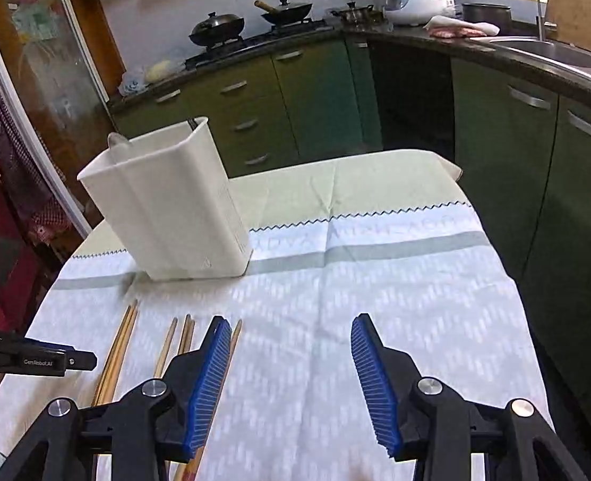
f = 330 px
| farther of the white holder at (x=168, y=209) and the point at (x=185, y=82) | point at (x=185, y=82) |
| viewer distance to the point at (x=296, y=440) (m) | 0.203 |
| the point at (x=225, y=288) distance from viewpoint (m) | 0.338 |
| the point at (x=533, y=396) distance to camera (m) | 0.171 |
